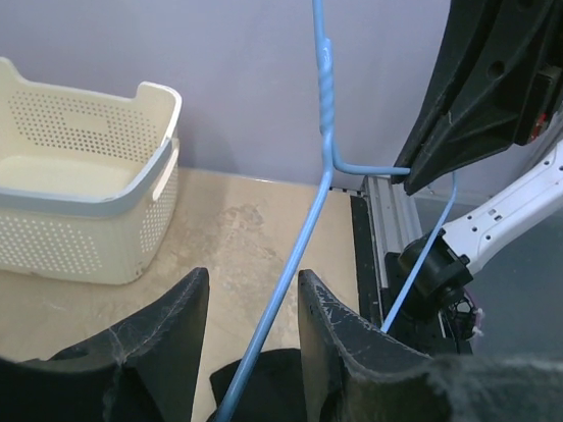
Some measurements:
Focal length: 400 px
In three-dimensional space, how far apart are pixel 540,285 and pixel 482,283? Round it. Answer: Around 11cm, point to point.
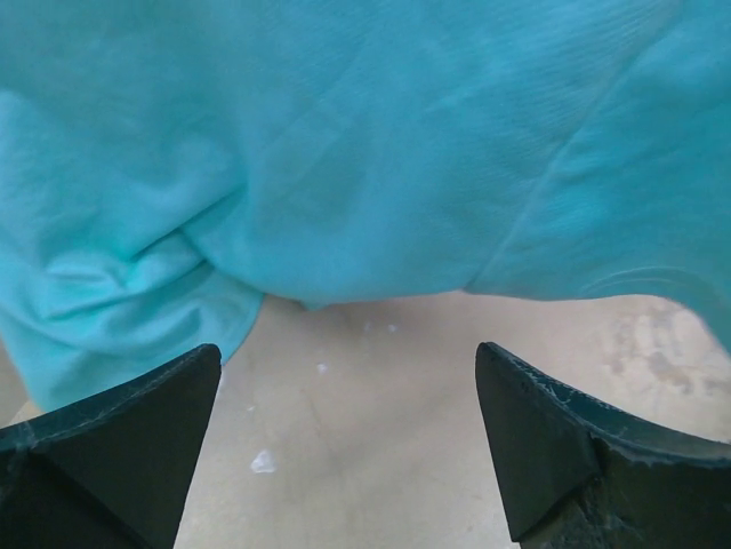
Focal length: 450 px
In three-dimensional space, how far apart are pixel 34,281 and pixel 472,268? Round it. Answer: Around 30cm, point to point.
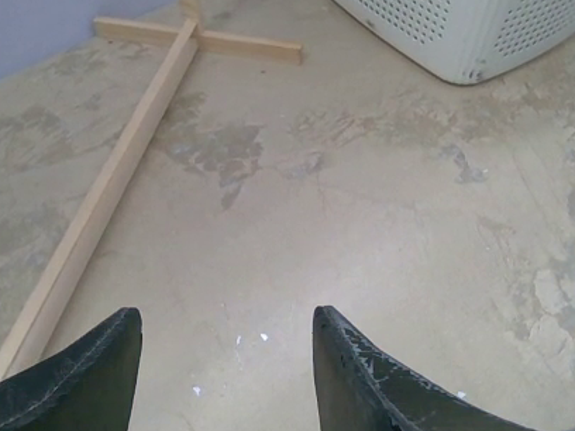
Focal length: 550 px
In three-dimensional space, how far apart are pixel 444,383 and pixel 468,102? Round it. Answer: Around 33cm, point to point.
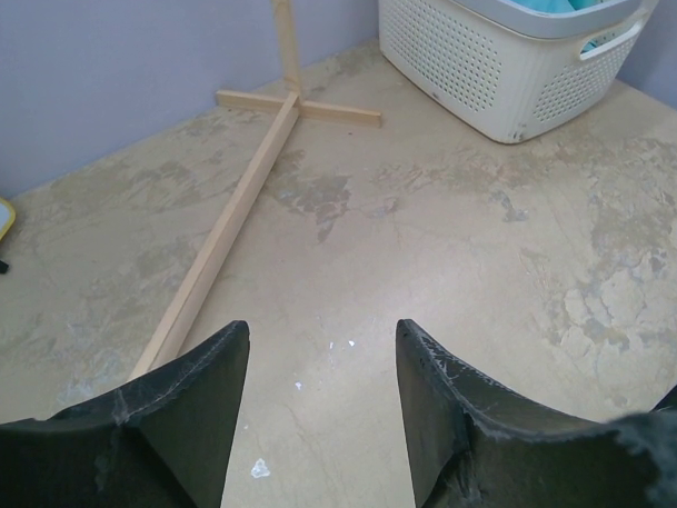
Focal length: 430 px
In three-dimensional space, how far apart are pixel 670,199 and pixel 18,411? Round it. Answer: Around 81cm, point to point.
